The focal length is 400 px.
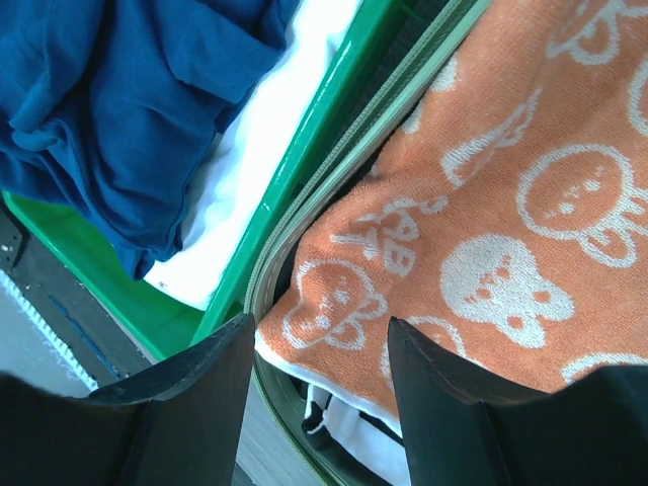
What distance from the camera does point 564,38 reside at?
14.6 centimetres

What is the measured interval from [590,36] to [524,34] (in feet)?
0.177

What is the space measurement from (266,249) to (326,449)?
0.335ft

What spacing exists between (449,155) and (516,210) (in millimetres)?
71

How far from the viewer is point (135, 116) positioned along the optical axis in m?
0.206

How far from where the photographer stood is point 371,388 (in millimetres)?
201

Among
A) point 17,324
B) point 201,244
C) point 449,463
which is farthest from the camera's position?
point 17,324

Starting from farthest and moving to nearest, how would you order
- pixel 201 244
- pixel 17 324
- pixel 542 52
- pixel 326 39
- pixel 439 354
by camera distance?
pixel 17 324, pixel 201 244, pixel 326 39, pixel 542 52, pixel 439 354

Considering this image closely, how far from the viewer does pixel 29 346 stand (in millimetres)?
567

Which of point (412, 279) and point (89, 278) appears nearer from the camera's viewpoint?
point (412, 279)

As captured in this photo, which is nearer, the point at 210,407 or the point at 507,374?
the point at 210,407

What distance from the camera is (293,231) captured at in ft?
0.598

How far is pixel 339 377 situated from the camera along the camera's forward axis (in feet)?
0.650

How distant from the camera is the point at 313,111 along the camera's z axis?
20.2 cm

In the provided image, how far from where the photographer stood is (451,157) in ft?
0.490

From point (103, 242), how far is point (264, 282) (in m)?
0.241

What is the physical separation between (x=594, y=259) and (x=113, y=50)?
0.861ft

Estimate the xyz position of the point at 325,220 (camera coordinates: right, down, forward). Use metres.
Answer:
(0.000, -0.010, 0.182)

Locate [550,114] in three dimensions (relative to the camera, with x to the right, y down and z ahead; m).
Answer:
(0.100, -0.057, 0.175)

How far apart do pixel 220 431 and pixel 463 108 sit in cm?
12.7

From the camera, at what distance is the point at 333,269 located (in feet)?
0.618

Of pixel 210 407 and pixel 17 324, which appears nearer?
pixel 210 407

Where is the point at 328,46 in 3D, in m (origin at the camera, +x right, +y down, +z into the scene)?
(0.001, -0.092, 0.185)
